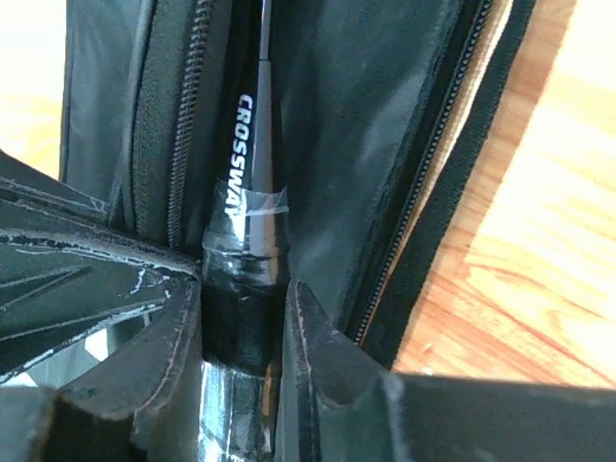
Estimate the depth separation of the spot at (12, 34) relative to the spot at (399, 342). Use m.
0.086 metres behind.
The unzipped bag near (360, 92) or the racket near (251, 164), farther from camera?
The unzipped bag is the farther one.
So which is further, the spot at (249, 226) or the spot at (172, 421)?
The spot at (249, 226) is further.
the camera and the spot at (493, 145) more than 0.3 metres apart?
No.
